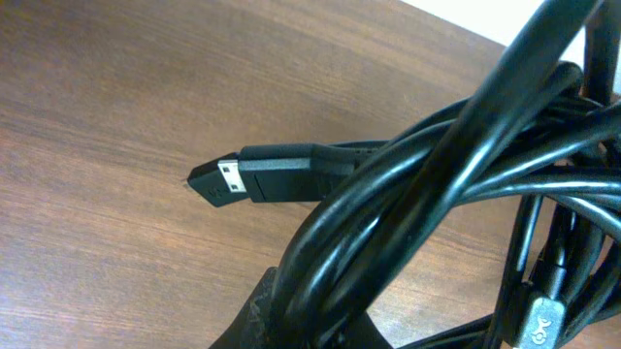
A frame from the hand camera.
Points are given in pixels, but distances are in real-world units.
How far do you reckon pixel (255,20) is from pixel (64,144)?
~30.2 cm
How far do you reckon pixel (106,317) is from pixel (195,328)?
~9.2 cm
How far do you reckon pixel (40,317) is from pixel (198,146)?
~23.8 cm
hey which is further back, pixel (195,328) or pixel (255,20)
pixel (255,20)
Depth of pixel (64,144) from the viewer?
~35.8 cm
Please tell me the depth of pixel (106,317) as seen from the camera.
~33.0 cm
